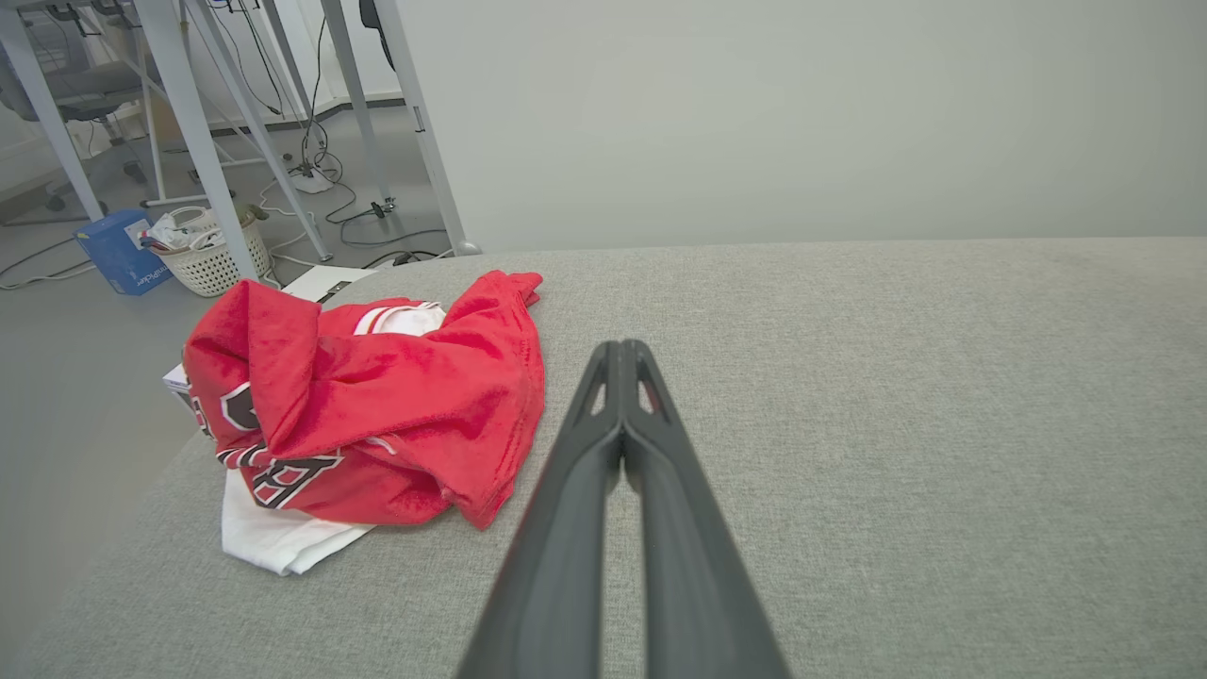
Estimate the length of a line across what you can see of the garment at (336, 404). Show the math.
True size ≈ 18.1 cm
Opposite edges: (195, 409), (543, 398)
Size in the image = √((543 − 195)² + (409 − 398)²) = 348 px
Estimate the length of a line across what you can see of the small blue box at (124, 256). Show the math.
True size ≈ 22.5 cm
Opposite edges: (106, 216), (142, 293)
Size in the image = √((142 − 106)² + (293 − 216)²) = 85 px
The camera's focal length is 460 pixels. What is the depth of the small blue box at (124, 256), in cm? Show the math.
Distance from the camera = focal length × true size / size in the image = 460 × 22.5 / 85 = 121.8 cm
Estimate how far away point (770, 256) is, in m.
0.43
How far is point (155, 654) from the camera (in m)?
0.20
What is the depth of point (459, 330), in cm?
30.8
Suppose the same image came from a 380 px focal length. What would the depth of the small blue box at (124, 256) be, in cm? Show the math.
Distance from the camera = focal length × true size / size in the image = 380 × 22.5 / 85 = 100.6 cm
